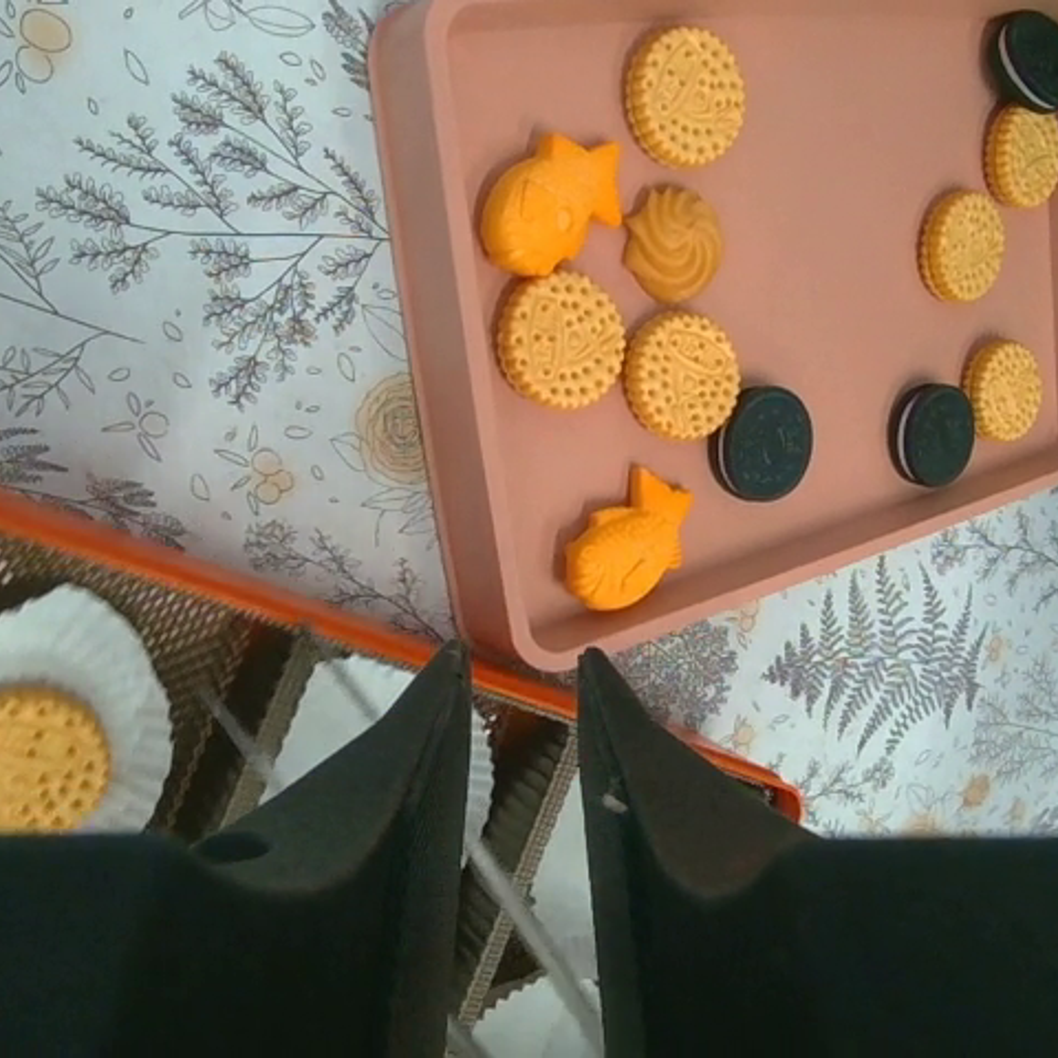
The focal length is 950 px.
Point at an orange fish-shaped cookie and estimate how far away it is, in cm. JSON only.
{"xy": [558, 192], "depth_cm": 31.4}
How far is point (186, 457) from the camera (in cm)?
30.0
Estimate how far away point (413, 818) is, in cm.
8.3
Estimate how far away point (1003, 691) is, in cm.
52.4
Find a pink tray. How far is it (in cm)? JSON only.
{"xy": [492, 67], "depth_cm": 31.4}
